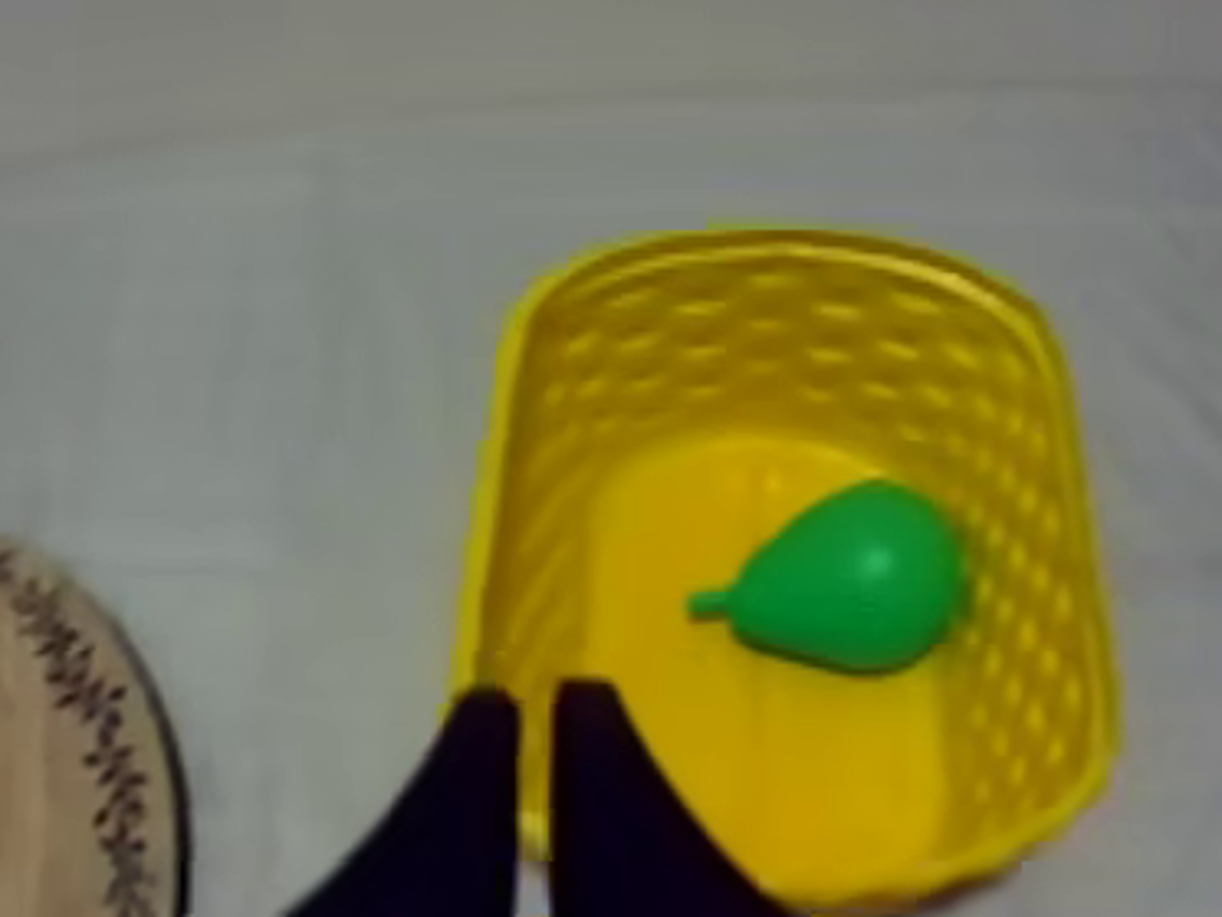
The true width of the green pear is 7.4 cm.
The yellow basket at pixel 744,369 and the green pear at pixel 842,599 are 9.9 cm apart.
